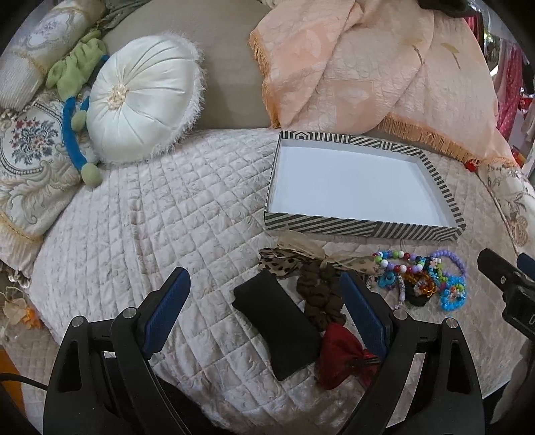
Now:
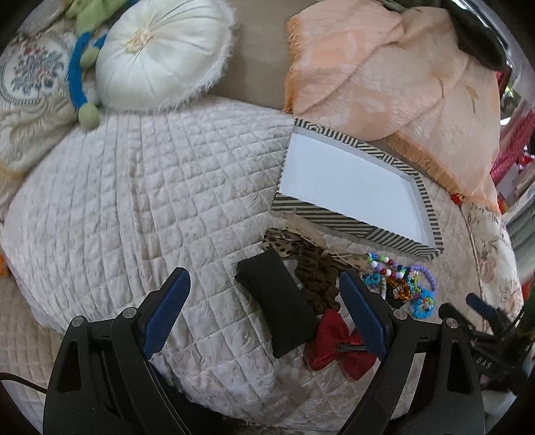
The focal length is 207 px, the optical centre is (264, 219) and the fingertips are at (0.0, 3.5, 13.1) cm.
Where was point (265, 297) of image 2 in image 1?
[261, 320]
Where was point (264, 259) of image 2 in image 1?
[258, 281]
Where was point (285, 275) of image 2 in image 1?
[280, 295]
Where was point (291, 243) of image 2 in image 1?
[288, 260]
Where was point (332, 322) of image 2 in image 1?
[339, 336]
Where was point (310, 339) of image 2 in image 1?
[315, 357]
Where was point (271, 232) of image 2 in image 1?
[265, 253]
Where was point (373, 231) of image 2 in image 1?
[379, 227]
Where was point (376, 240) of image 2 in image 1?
[386, 236]
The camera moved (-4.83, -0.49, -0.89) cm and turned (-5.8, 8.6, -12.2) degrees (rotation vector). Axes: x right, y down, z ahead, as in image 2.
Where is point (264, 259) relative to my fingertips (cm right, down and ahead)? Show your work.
Match in image 1: (258, 281)
Lens distortion: small
Corrected for the turn = (258, 281) rotated by (5.8, -8.6, 12.2) degrees = (216, 254)
Shift in x = 216 − 264 = -48 px
Pixels from centre = 216 − 264 = -48 px
Depth = (focal length × move right − pixels from centre × move ahead) / shift = (207 × (-4.83) − (-48) × (-0.89)) / (-48) = (-999.81 − 42.72) / (-48) = -1042.53 / (-48) = 21.7 cm
Right of the camera = (x − centre x) × depth / focal length = (264 − 264) × 21.7 / 207 = 0.0 cm
Down from the camera = (y − centre y) × depth / focal length = (259 − 219) × 21.7 / 207 = 4.2 cm
Offset = (right, down, depth) − fingertips = (0.0, 4.2, 21.7) − (0.0, 3.5, 13.1) = (0.0, 0.7, 8.6) cm
Between the fingers? no
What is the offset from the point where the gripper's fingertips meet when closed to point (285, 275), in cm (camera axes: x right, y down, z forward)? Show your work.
Match in image 1: (280, 295)
Lens distortion: small
Corrected for the turn = (280, 295) rotated by (5.8, -8.6, 12.2) degrees = (235, 271)
Shift in x = 235 − 285 = -50 px
Pixels from centre = 235 − 264 = -29 px
Depth = (focal length × move right − pixels from centre × move ahead) / shift = (207 × (-4.83) − (-29) × (-0.89)) / (-50) = (-999.81 − 25.81) / (-50) = -1025.62 / (-50) = 20.5 cm
Right of the camera ≈ 2.1 cm
Down from the camera ≈ 5.8 cm
Offset = (right, down, depth) − fingertips = (2.1, 5.8, 20.5) − (0.0, 3.5, 13.1) = (2.1, 2.3, 7.4) cm
Between the fingers? no
